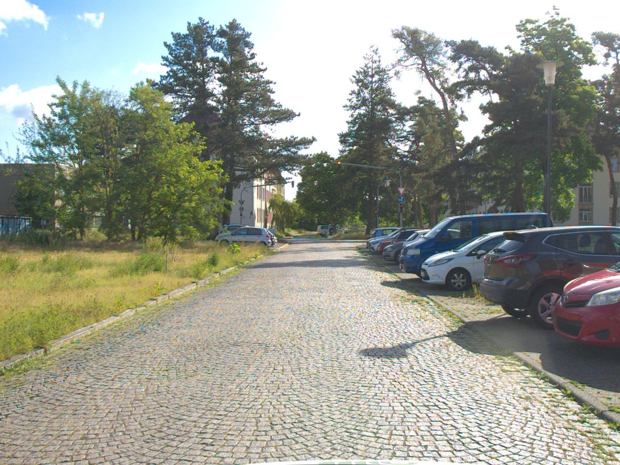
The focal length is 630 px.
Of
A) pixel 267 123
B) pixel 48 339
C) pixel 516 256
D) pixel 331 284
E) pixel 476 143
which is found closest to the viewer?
pixel 48 339

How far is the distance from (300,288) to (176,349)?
7835 mm

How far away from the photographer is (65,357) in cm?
799

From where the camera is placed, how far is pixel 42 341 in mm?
8350

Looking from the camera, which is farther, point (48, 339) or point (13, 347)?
point (48, 339)

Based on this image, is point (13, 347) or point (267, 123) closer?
point (13, 347)

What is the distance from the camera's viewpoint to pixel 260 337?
8657 mm

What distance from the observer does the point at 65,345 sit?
8.65 metres

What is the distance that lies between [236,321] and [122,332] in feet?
5.79

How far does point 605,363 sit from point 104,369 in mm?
5760

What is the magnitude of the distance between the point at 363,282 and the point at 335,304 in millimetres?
5561

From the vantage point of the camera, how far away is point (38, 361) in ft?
25.5

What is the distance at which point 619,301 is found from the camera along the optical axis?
7288 mm

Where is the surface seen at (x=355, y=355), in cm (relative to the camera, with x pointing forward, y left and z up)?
(743, -54, -140)

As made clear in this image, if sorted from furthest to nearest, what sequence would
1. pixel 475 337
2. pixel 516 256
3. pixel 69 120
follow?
pixel 69 120
pixel 516 256
pixel 475 337

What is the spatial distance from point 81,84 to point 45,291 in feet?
90.9

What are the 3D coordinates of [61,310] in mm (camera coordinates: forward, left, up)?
(10080, 3932, -1179)

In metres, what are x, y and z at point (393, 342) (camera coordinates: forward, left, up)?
(8.25, -1.11, -1.39)

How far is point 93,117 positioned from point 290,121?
90.8ft

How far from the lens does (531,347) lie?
326 inches

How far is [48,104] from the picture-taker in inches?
1509

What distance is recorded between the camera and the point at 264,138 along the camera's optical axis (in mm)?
63352

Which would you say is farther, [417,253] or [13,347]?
[417,253]
